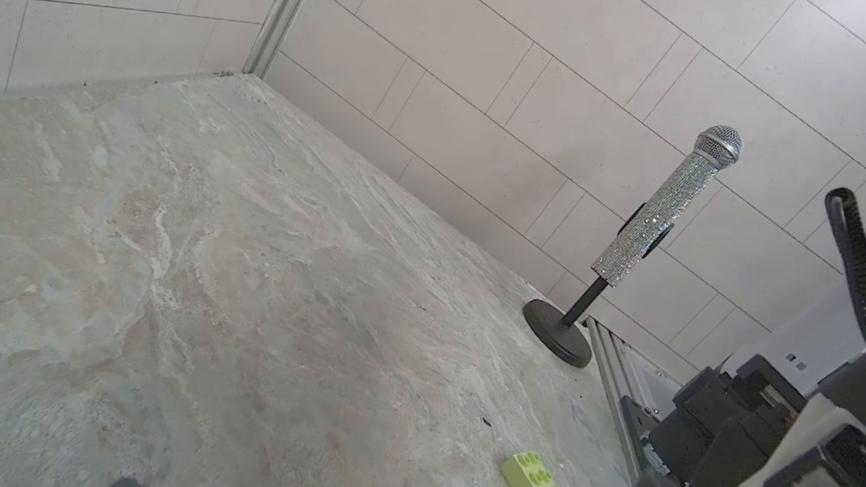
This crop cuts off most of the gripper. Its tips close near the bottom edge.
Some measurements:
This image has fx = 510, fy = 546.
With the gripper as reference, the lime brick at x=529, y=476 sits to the right.
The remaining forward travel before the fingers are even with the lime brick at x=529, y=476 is 0.214 meters.
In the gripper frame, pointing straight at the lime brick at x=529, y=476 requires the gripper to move down.
